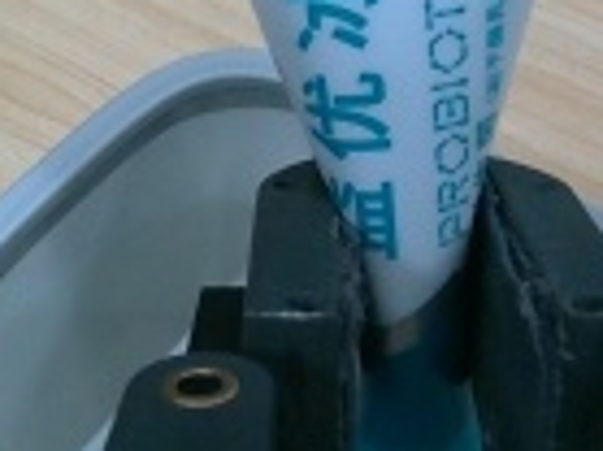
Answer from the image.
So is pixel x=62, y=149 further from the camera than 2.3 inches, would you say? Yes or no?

Yes

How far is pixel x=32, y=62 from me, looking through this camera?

29.6 centimeters

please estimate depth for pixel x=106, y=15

30.7 centimeters

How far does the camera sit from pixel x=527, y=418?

8.0 centimeters

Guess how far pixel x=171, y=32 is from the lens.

30.1 centimeters

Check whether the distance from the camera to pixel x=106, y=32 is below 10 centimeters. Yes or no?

No

